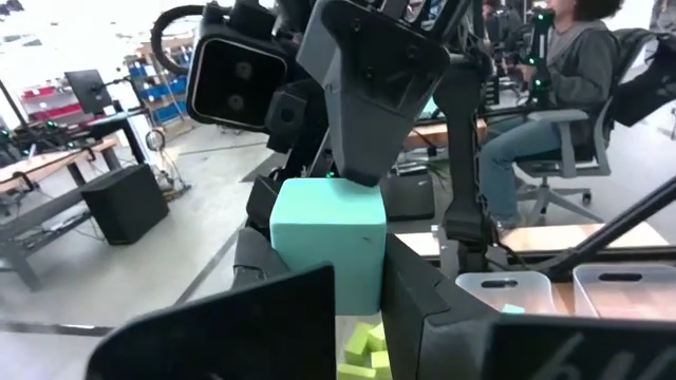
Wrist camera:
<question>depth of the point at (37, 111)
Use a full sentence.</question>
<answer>In this image, the depth of the point at (37, 111) is roughly 12.7 feet.</answer>
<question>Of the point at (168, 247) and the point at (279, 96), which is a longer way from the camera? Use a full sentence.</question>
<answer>When the point at (168, 247) and the point at (279, 96) are compared by camera distance, the farther is the point at (168, 247).</answer>
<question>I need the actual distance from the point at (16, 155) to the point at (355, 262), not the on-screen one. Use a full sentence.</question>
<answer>The real-world distance between the point at (16, 155) and the point at (355, 262) is approximately 15.0 feet.</answer>
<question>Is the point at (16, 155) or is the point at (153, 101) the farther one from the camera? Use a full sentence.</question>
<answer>Seen from the camera, of the point at (16, 155) and the point at (153, 101) the further one is the point at (153, 101).</answer>
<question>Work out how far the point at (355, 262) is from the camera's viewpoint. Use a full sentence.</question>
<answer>In this image, the depth of the point at (355, 262) is roughly 0.3 feet.</answer>
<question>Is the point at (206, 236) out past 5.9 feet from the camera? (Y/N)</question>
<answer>Y</answer>
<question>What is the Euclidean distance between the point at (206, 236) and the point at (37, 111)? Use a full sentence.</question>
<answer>The distance of the point at (206, 236) from the point at (37, 111) is about 9.2 feet.</answer>
